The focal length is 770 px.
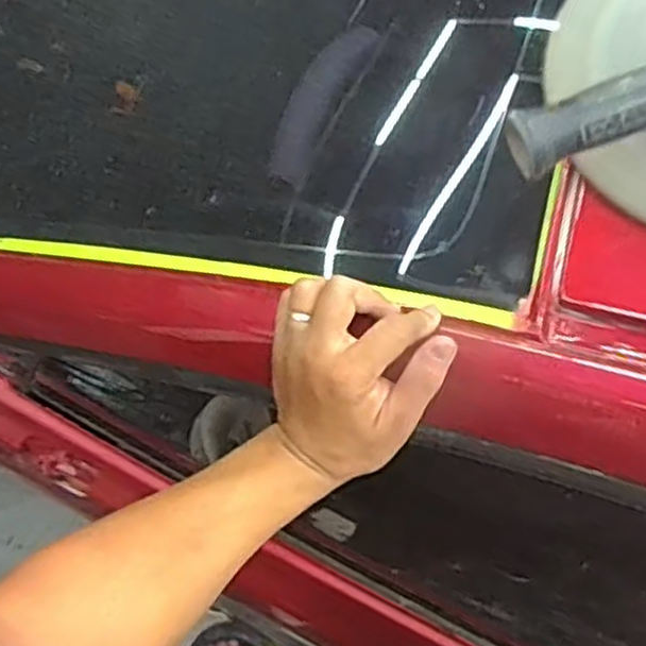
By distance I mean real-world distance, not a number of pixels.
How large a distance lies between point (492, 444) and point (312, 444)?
122 millimetres

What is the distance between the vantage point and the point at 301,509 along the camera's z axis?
0.51 m

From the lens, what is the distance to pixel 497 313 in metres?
0.50

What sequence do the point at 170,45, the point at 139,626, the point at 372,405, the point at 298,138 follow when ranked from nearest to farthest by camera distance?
the point at 139,626 < the point at 372,405 < the point at 170,45 < the point at 298,138

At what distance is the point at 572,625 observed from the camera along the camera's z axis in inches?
86.36

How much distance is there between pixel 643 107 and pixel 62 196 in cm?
50.0

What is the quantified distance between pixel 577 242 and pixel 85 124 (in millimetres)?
434

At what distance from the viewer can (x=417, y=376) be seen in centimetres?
48.1

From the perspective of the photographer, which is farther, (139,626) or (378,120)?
(378,120)

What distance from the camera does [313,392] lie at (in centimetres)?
49.0

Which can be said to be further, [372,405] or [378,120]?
[378,120]

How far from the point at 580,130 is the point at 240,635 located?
3.809 feet

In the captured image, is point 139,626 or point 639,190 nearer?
point 139,626

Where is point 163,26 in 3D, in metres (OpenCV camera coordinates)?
(-0.148, -0.275, 0.690)

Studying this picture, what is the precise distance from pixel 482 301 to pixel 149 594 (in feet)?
0.88

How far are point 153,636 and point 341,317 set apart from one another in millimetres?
215

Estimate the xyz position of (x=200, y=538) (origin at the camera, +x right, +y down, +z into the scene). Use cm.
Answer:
(-7.4, 12.8, 46.4)

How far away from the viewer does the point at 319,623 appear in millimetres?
1369

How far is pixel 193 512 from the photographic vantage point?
0.47 m

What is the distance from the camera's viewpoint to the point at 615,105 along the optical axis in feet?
1.28

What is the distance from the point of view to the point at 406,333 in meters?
0.48

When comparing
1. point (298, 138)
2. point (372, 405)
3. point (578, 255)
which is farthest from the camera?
point (298, 138)

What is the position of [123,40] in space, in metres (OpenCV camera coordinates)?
(-0.183, -0.260, 0.686)
